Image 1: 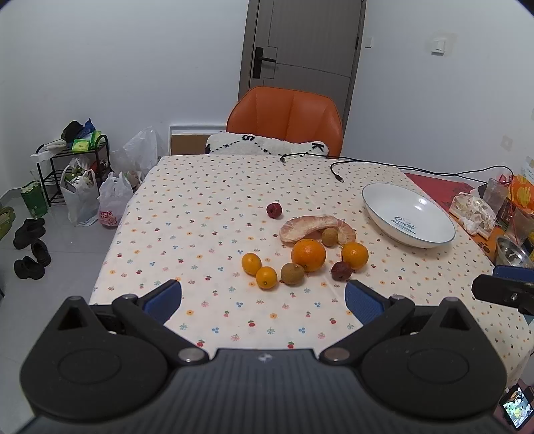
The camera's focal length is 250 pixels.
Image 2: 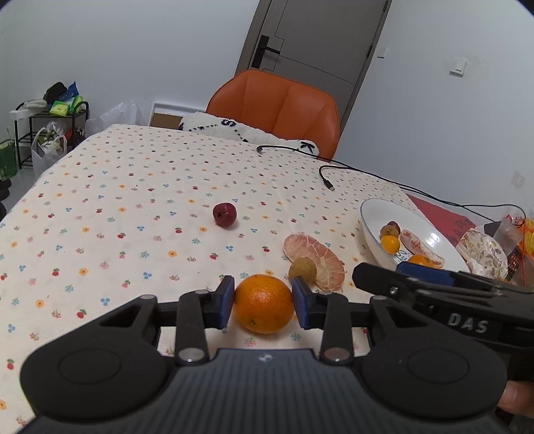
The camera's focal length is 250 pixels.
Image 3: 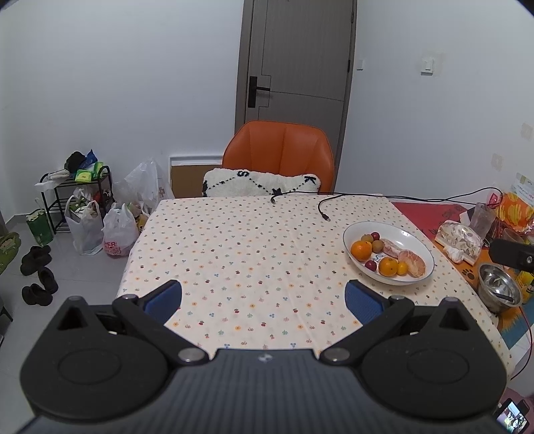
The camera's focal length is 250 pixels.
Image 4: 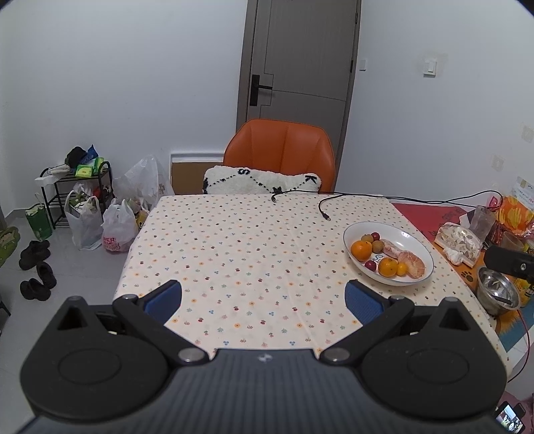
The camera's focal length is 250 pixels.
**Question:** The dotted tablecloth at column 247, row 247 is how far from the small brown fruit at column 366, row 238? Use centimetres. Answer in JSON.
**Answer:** {"estimate_cm": 25.0}

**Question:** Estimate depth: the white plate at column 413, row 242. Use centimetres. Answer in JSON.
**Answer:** {"estimate_cm": 48.7}

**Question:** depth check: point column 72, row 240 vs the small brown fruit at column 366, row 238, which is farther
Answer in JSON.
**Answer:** {"estimate": "point column 72, row 240"}

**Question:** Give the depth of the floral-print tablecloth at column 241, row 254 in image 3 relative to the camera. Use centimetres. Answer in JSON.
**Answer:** {"estimate_cm": 46.5}

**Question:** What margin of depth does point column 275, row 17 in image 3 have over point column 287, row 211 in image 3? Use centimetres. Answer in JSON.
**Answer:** {"estimate_cm": 67.5}

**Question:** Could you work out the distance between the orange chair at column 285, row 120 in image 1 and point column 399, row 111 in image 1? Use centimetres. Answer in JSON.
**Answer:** {"estimate_cm": 78.4}

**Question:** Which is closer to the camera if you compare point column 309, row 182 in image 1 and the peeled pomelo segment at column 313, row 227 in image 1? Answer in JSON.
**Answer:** {"estimate": "peeled pomelo segment at column 313, row 227 in image 1"}

